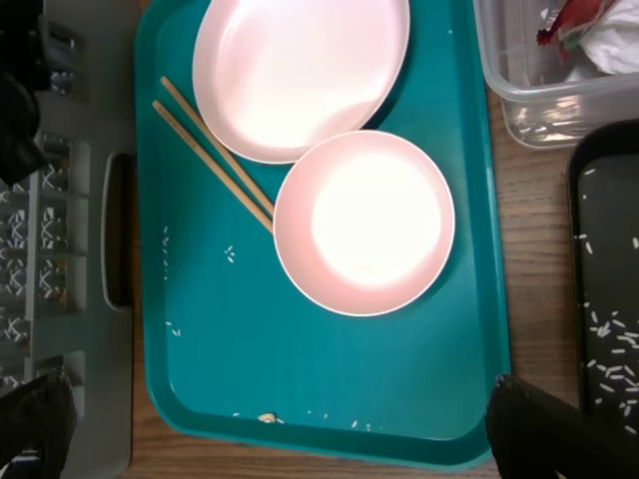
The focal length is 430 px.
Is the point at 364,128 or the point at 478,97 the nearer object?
the point at 478,97

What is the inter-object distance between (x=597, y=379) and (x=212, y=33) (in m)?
0.38

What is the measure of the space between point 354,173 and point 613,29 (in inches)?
6.53

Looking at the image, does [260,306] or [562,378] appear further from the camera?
[260,306]

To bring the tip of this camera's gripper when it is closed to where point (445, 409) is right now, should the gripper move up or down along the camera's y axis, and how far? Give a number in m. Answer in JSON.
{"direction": "down", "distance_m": 0.082}

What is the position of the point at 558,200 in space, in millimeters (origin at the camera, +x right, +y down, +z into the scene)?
(150, -25, 286)

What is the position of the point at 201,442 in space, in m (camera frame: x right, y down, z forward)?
(-0.107, 0.184, 0.383)

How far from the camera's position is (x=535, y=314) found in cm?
28.8

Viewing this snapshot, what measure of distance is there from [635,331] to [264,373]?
253 mm

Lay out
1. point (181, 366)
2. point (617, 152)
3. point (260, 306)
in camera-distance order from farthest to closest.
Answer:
1. point (181, 366)
2. point (260, 306)
3. point (617, 152)

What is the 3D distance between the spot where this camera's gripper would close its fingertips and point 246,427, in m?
0.29

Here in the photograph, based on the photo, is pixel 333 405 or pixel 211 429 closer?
pixel 333 405

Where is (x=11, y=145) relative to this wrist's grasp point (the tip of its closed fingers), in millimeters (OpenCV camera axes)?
(-150, -83, 113)

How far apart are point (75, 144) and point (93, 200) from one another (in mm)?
53

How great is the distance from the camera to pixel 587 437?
0.229 ft

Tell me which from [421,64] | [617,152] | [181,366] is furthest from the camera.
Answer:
[181,366]

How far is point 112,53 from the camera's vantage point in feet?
1.34

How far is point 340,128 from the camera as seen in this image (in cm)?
33.7

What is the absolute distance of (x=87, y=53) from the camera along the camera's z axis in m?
0.38

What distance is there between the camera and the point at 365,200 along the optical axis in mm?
323

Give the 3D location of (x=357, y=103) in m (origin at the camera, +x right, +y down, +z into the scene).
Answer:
(0.028, -0.104, 0.332)

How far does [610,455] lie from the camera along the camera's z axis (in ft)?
0.21

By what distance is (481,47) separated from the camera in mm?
212

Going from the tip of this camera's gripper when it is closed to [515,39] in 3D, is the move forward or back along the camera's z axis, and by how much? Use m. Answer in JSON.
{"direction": "forward", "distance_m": 0.131}

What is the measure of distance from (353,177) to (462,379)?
159 mm

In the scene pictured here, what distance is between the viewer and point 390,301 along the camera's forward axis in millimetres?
297

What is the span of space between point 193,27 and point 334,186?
0.726 ft
